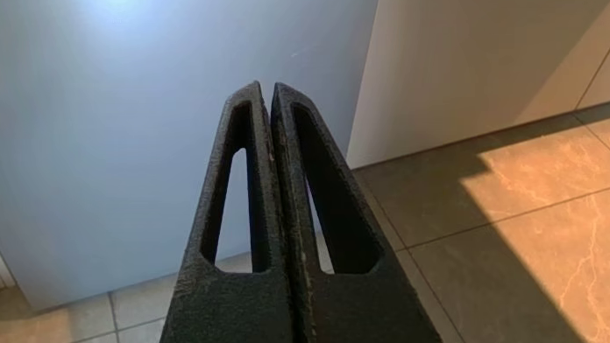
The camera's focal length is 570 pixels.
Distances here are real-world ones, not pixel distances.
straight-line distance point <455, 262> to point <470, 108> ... 0.317 metres
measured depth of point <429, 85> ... 1.104 metres
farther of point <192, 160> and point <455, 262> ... point <455, 262>
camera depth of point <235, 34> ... 0.742 metres
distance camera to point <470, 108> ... 1.218 metres
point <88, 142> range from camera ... 0.780 metres
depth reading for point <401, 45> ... 0.985 metres
